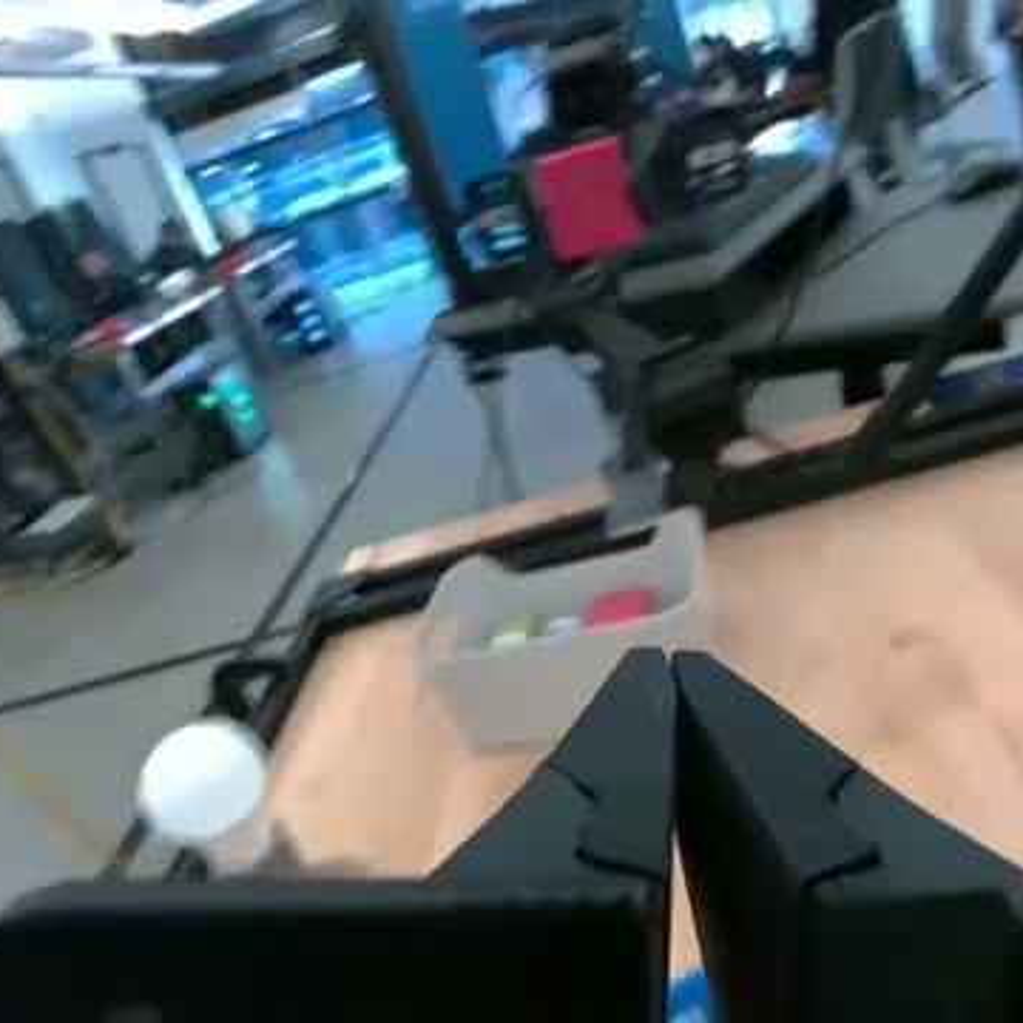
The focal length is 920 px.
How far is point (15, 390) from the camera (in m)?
3.96
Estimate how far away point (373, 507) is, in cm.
365.6
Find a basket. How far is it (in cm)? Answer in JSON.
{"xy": [518, 691], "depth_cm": 58.6}
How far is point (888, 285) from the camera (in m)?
1.03
